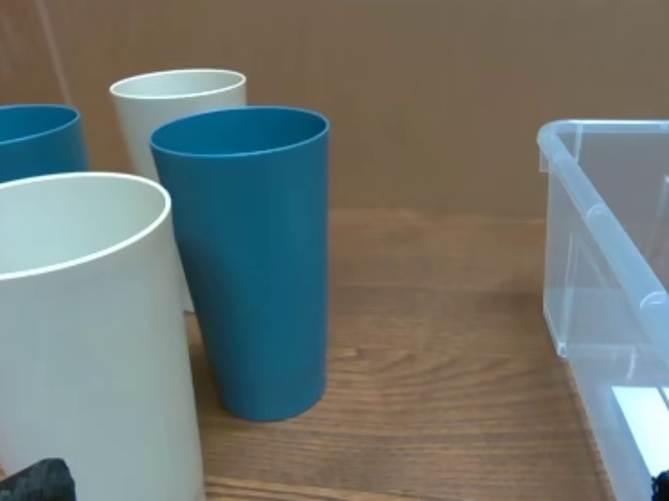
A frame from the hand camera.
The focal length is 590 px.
**Question:** To close the sideways distance to the white cup located at (38, 273), should the arm shift right or left as seen by the wrist camera?
**Answer:** Left

**Question:** Which direction, right or left as seen by the camera, moves the white cup located at (38, 273) horizontally farther from the blue cup located at (243, 155)?
**Answer:** Left

